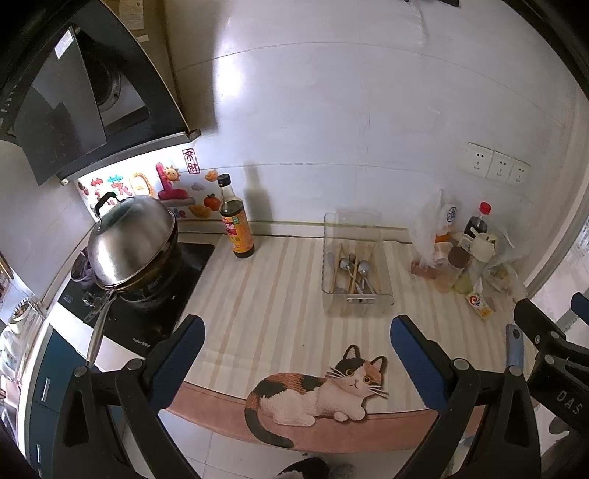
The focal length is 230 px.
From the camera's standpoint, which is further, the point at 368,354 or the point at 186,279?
the point at 186,279

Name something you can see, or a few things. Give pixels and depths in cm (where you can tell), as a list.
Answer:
- clear tray (355, 269)
- lidded wok (132, 247): 38.3 cm
- sauce bottle (235, 225): 50.7 cm
- desk (265, 295): 50.1 cm

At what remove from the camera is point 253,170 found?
0.509 m

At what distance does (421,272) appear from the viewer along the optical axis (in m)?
0.498

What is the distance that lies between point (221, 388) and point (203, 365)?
0.208ft

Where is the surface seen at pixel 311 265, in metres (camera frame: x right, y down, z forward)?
(0.038, 0.036, 0.554)

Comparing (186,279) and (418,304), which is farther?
(186,279)

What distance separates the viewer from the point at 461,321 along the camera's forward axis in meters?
0.397

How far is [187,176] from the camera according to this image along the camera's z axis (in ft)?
1.769

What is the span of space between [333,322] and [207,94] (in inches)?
22.00

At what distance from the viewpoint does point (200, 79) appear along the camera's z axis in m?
0.344

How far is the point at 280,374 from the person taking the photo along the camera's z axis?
0.372 metres

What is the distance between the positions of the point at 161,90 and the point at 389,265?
2.088 ft

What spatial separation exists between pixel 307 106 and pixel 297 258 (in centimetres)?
36.3

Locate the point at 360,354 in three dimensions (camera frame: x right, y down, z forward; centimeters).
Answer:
(12.5, 19.9, 38.7)

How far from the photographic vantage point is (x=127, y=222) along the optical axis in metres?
0.379

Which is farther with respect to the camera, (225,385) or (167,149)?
(167,149)

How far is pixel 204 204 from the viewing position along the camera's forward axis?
60.4 centimetres
